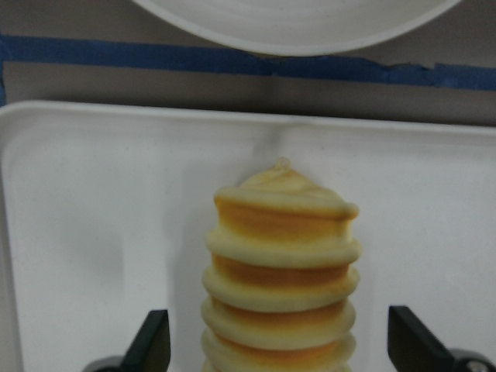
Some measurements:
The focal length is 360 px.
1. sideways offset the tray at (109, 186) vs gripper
74 millimetres left or so.
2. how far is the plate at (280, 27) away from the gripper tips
120 millimetres.
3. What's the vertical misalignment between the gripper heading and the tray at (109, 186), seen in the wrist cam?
Go 57 millimetres up.
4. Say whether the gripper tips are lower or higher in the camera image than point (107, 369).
The gripper tips are higher in the camera image.
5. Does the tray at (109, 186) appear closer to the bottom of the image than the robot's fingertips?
No.
